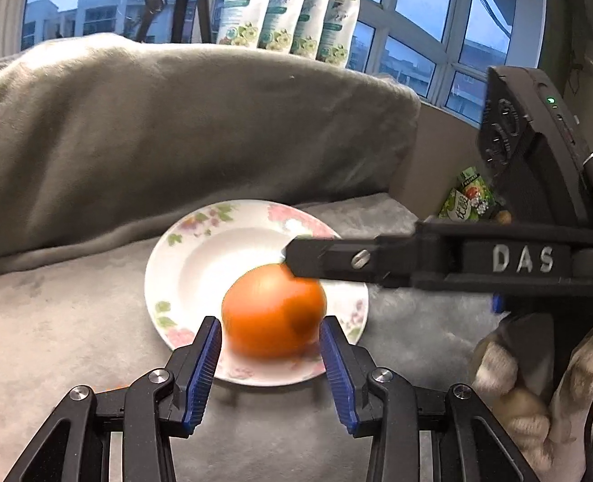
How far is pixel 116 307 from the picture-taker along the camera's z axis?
189mm

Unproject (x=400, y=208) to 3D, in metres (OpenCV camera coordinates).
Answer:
(0.174, -0.055, 0.439)

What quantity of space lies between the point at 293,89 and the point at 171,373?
0.944 ft

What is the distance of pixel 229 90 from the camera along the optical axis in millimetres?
231

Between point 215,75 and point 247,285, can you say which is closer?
point 247,285

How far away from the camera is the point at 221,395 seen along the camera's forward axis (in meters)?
0.16

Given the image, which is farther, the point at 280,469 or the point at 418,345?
the point at 418,345

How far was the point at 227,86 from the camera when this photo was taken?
228 millimetres

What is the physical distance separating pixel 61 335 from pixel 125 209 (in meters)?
0.14

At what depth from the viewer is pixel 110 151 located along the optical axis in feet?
0.62

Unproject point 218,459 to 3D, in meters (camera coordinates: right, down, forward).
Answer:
(-0.044, 0.133, 0.125)

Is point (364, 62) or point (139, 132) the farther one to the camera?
point (364, 62)

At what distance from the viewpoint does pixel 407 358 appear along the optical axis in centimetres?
21.4

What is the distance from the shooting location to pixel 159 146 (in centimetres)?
22.0

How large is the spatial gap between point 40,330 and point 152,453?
20.4cm

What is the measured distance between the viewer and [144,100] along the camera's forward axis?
18.5 cm

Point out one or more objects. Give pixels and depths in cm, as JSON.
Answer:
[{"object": "plate", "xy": [204, 268], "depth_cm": 23.8}, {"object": "orange", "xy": [272, 313], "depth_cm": 15.2}, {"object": "snack packet", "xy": [468, 196], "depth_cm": 65.6}]

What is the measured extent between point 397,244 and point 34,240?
1.007 feet
